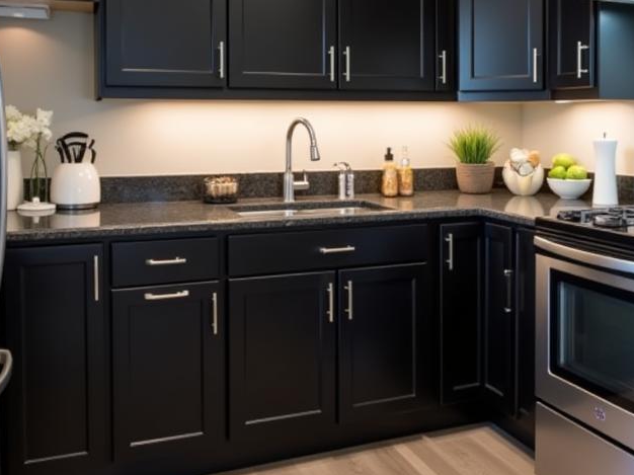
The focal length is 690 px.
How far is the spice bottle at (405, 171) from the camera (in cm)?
335.7
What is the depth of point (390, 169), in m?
3.35
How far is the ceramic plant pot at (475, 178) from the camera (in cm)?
342.2
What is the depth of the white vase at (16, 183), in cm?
269.5
